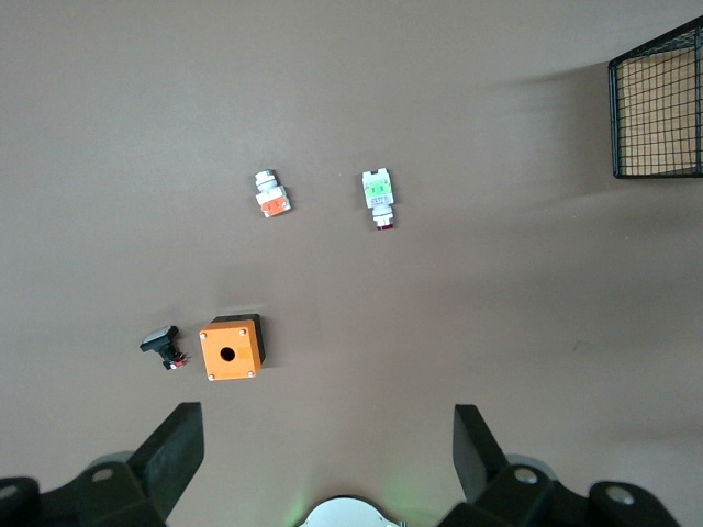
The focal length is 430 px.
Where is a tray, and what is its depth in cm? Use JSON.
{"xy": [658, 104], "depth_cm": 52.6}
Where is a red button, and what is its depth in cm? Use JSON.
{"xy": [379, 197], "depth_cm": 58.9}
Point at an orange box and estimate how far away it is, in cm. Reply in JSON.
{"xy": [229, 347], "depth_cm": 61.5}
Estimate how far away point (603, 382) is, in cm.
66.6
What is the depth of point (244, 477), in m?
0.727
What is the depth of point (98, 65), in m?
0.592
